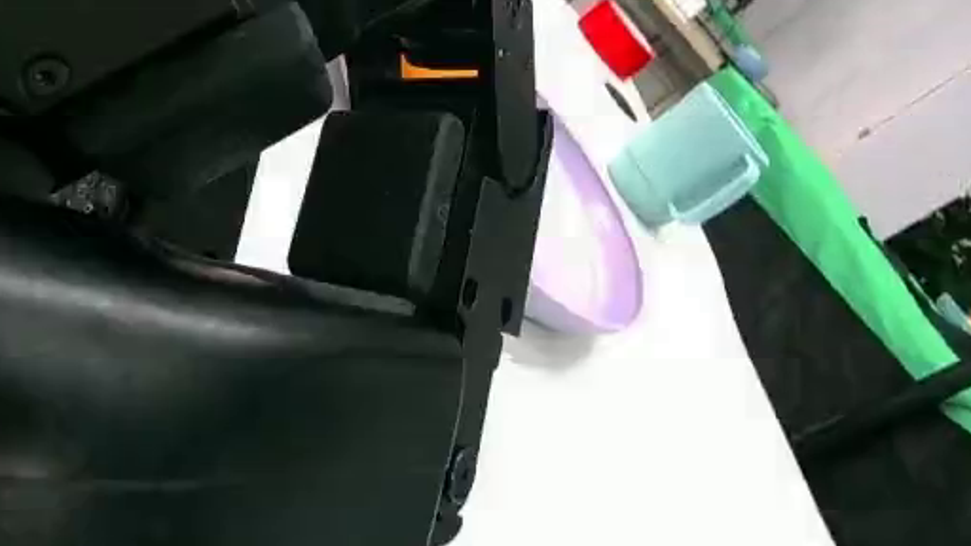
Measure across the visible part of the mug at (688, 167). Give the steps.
Physical size ≈ 8.4 cm
Opposite edges: (653, 122), (722, 210)
Size in the image = √((722 − 653)² + (210 − 122)²) = 112 px
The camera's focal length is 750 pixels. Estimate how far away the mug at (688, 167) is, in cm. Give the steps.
Distance = focal length × physical size / size in the image = 750 × 8.4 / 112 = 56.2 cm
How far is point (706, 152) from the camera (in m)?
0.520
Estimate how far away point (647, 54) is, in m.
0.890
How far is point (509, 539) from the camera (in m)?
0.207
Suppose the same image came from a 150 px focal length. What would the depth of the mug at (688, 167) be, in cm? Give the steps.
Distance = focal length × physical size / size in the image = 150 × 8.4 / 112 = 11.2 cm
